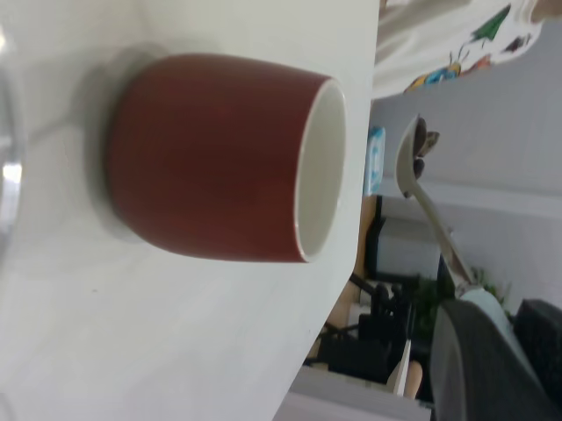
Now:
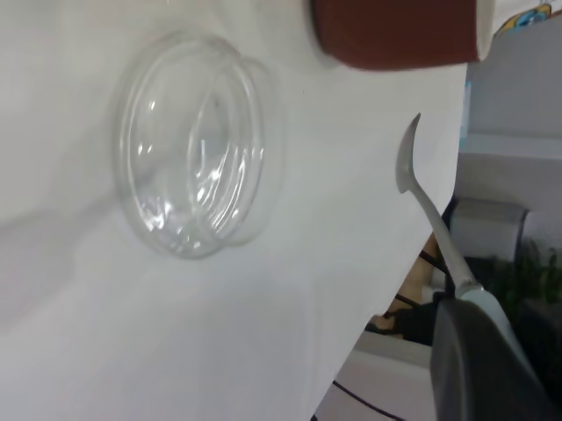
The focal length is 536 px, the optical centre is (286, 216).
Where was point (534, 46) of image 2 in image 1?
[444, 96]
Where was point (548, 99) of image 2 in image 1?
[458, 148]
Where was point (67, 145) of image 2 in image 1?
out of view
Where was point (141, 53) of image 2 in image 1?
out of view
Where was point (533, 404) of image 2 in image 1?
on the gripper
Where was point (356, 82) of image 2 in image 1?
hidden
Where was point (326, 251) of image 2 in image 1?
out of view
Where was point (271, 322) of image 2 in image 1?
out of view
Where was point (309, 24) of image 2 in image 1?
[96, 211]
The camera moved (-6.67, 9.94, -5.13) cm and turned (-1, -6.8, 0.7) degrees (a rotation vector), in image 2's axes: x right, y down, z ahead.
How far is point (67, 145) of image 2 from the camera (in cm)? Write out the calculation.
In image 1: out of view, so can't triangulate
Depth ≈ 16.2 cm
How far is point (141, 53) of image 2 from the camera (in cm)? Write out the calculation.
In image 1: out of view, so can't triangulate
Depth ≈ 18.4 cm
